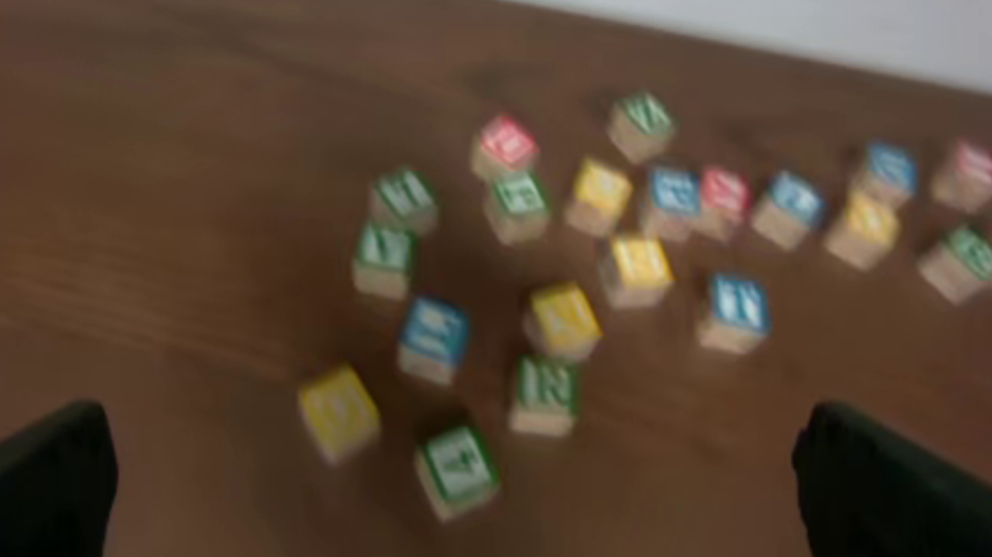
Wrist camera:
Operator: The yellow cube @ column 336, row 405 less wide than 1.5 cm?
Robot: No.
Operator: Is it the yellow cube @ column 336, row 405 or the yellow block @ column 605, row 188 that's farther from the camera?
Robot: When the yellow cube @ column 336, row 405 and the yellow block @ column 605, row 188 are compared by camera distance, the farther is the yellow block.
